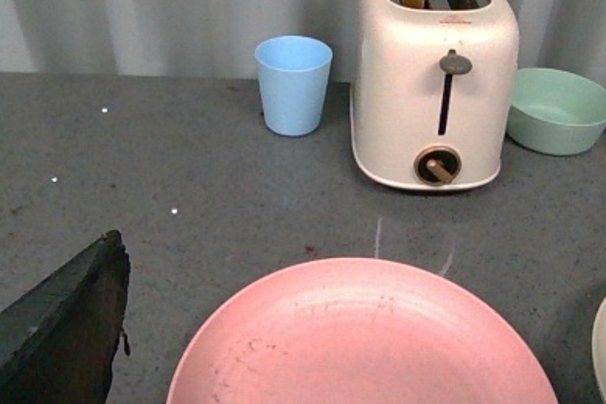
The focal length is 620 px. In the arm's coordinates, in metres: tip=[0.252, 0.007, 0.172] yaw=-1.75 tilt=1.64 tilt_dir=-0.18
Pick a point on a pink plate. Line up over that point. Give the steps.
Pink plate: pixel (365, 386)
Going straight down, the gripper lands: below the picture
Offset right in the picture ≈ 0.025 m
Offset up in the picture ≈ 0.203 m
Picture right, in the arm's axes = (cos(yaw), sin(yaw)) = (cos(-1.75), sin(-1.75)) = (-0.178, -0.984)
Picture up, in the arm's axes = (-sin(yaw), cos(yaw)) = (0.984, -0.178)
Move = offset right × picture right + offset up × picture up = 0.025 × (-0.178, -0.984) + 0.203 × (0.984, -0.178) = (0.195, -0.061) m
Target = tip + move = (0.252, 0.007) + (0.195, -0.061) = (0.447, -0.054) m
Length of the move = √(0.195² + (-0.061)²) = 0.204 m
Lined up to begin with (within 0.02 m)? 0.204 ≥ 0.02, so no
